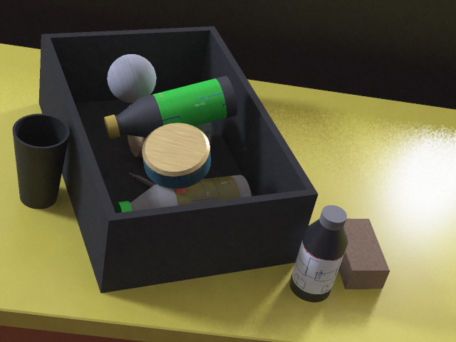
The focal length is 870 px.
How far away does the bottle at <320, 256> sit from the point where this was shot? 1028 mm
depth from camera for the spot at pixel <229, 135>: 1272 mm
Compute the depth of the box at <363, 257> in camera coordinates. 1104 mm
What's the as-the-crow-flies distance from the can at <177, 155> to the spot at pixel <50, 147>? 153 mm
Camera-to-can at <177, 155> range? 1075 mm
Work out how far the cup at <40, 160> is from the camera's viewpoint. 1059 mm
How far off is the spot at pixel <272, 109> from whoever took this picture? 1380 mm
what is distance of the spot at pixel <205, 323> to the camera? 1024 mm
